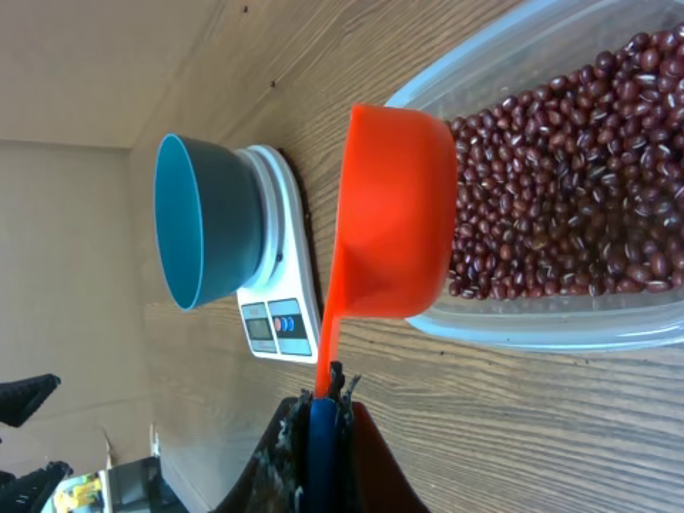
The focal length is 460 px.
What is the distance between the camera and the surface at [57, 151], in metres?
~1.062 metres.
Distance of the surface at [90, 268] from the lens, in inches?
~43.2 inches.
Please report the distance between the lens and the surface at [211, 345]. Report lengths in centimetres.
~70.9 centimetres.
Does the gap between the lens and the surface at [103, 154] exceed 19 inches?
Yep.
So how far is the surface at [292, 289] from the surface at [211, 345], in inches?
~13.4 inches.
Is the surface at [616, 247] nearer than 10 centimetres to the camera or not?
Nope.
